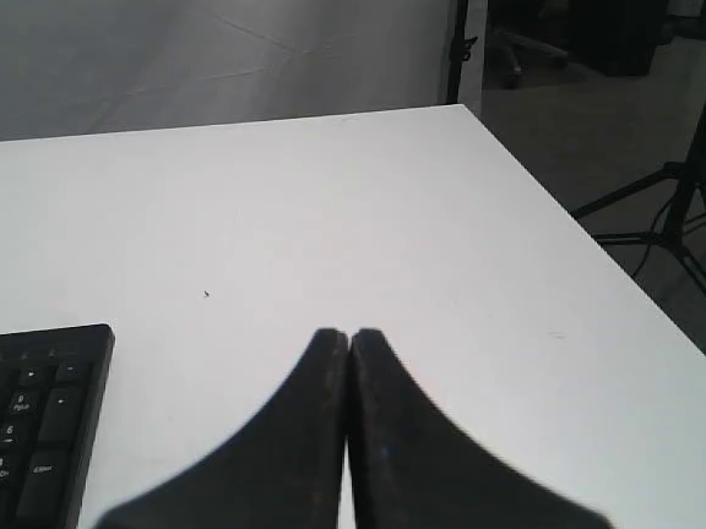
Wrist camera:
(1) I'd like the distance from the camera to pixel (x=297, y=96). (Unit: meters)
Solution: approx. 1.083 meters
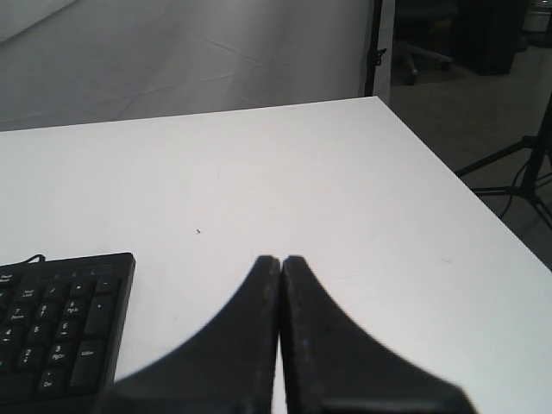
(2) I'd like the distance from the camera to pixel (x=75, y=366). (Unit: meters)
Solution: approx. 0.270 meters
